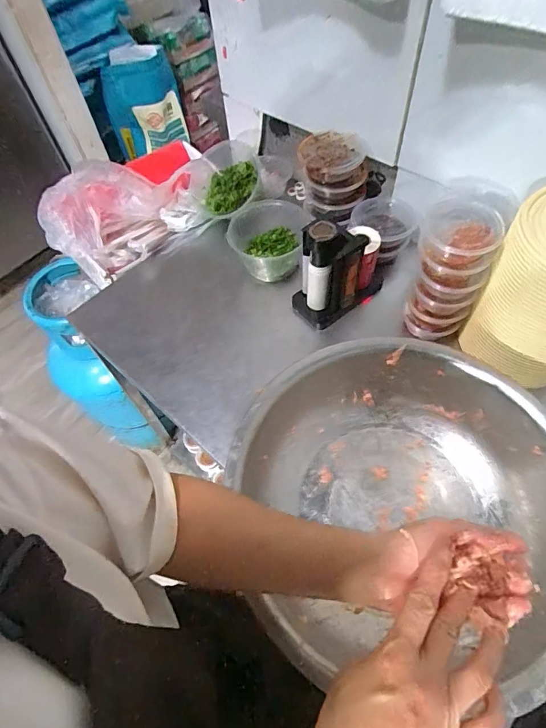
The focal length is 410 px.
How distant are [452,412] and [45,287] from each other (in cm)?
85.4

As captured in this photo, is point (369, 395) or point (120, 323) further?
point (120, 323)

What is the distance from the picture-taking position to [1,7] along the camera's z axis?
3.882 ft

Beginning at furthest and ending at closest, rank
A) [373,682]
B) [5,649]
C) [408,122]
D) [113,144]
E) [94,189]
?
[113,144] → [94,189] → [408,122] → [373,682] → [5,649]

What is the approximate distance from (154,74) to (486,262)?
1.50 meters

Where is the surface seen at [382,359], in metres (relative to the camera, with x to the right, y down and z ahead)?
(0.140, -0.006, 0.531)

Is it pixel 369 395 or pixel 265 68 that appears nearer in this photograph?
pixel 369 395

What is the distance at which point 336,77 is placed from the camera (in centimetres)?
66.5

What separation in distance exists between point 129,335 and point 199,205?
0.925 feet

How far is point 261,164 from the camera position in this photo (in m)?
0.84

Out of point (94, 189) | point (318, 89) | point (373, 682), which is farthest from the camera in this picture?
point (94, 189)

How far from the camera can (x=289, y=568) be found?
32.4 cm

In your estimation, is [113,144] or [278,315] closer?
[278,315]

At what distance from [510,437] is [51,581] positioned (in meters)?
0.50

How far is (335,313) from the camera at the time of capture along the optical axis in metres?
0.66

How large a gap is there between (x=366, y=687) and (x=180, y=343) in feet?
1.78

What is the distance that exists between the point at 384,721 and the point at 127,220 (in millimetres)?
868

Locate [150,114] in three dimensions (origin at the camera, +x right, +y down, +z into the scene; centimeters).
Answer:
(-44.6, -90.8, 150.0)

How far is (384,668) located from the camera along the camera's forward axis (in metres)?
0.26

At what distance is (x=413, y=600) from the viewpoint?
0.29 m

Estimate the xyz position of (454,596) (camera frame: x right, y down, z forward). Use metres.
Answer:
(0.136, 0.175, 0.310)

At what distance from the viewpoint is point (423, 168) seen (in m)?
0.64

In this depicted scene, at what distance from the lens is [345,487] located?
0.54 metres
